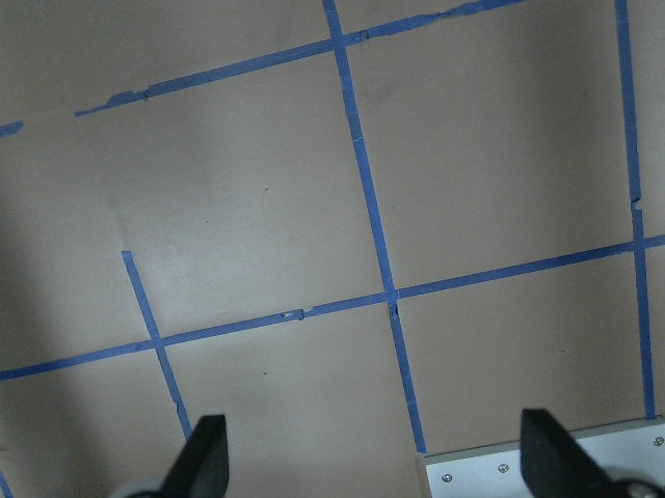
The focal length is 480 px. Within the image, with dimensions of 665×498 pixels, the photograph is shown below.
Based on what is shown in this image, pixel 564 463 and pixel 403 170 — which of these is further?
pixel 403 170

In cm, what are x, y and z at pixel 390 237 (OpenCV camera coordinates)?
(5.3, -1.2, 46.6)

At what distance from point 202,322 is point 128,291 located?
81 millimetres

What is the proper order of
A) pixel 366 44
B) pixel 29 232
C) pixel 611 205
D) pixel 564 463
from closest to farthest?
pixel 564 463 < pixel 366 44 < pixel 611 205 < pixel 29 232

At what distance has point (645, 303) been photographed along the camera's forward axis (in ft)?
1.550

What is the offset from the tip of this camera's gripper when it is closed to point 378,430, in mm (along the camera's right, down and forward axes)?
(36, 139, 363)

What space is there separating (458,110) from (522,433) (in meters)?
0.345

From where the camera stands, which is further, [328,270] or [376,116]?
[328,270]

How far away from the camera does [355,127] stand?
441 millimetres

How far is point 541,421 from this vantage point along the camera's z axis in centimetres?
13.3

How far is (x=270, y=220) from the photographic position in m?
0.467

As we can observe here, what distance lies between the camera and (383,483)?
0.542 meters

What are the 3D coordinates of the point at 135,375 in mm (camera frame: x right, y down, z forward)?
(-214, 135, 518)

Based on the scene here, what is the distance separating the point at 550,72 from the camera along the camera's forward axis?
0.421m

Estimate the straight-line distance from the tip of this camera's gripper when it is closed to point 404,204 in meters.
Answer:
0.318

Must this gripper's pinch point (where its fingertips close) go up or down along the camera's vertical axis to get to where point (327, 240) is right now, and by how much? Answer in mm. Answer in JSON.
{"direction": "up", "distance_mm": 66}

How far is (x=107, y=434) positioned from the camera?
0.540 meters

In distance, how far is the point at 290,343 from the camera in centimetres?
50.1

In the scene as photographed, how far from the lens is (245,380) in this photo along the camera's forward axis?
514 millimetres

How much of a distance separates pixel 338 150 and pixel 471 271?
0.174 m

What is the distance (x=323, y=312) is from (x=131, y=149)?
0.242 meters

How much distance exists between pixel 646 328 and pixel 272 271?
1.235 ft

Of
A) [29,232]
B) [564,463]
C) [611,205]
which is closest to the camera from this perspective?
[564,463]

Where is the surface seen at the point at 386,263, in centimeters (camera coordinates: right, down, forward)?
(5.0, 1.4, 47.3)

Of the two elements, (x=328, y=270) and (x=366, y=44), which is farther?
(x=328, y=270)

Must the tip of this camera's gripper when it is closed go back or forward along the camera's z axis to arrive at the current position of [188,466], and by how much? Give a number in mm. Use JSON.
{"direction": "back", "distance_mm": 44}

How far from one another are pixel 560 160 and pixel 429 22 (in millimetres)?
171
